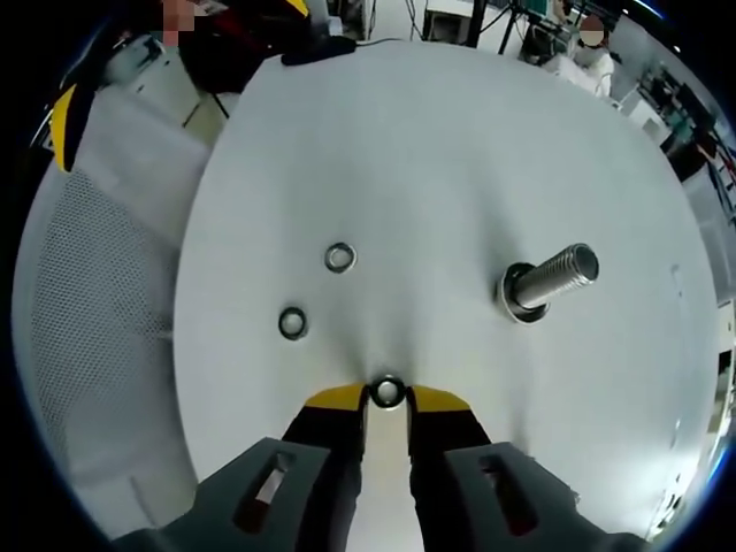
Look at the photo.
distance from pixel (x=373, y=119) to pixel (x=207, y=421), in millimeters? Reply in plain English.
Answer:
distance from pixel (x=373, y=119) to pixel (x=207, y=421) is roughly 263 mm
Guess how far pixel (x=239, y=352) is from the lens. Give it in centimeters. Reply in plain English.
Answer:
The range from the camera to pixel (x=239, y=352) is 12.5 cm.
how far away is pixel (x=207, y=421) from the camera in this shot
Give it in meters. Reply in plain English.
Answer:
Pixel (x=207, y=421) has a depth from the camera of 0.112 m.
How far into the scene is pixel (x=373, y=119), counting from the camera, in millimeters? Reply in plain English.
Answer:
Relative to the camera, pixel (x=373, y=119) sits at a depth of 178 mm.
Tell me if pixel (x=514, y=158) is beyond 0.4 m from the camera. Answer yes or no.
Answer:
no
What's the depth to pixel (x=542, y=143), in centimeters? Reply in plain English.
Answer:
From the lens, pixel (x=542, y=143) is about 17.6 cm away.
